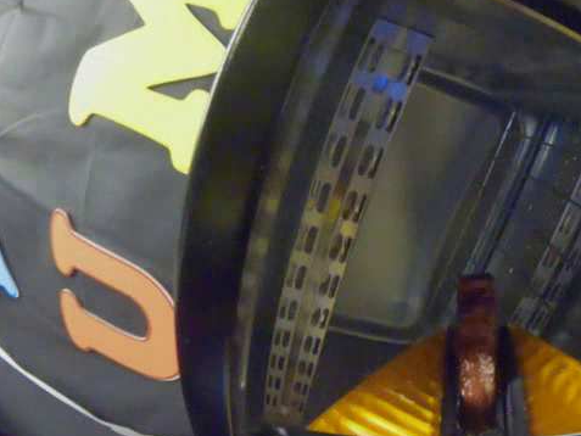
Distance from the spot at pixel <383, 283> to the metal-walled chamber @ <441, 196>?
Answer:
Approximately 0.095 metres
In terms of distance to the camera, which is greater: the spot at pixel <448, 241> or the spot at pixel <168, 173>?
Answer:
The spot at pixel <168, 173>
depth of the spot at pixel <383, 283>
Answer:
Approximately 0.315 metres
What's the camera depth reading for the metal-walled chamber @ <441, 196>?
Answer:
Approximately 0.285 metres
